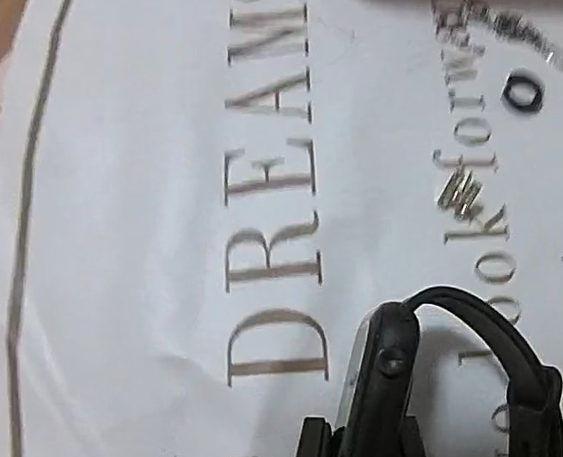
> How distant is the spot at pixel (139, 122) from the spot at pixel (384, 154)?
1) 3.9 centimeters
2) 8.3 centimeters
2) 8.3 centimeters
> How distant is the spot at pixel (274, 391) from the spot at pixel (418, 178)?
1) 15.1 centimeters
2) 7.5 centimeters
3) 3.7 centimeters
2) 7.5 centimeters
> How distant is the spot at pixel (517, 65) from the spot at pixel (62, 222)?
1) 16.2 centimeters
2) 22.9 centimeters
1) 16.2 centimeters
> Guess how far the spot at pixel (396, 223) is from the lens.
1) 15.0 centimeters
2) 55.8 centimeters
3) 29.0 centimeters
1) 15.0 centimeters
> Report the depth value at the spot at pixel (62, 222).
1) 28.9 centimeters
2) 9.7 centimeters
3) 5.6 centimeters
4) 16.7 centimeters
4) 16.7 centimeters
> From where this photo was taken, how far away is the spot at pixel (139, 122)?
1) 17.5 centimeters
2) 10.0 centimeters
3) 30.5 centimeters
1) 17.5 centimeters
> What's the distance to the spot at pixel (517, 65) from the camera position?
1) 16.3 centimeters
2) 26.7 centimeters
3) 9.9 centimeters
1) 16.3 centimeters
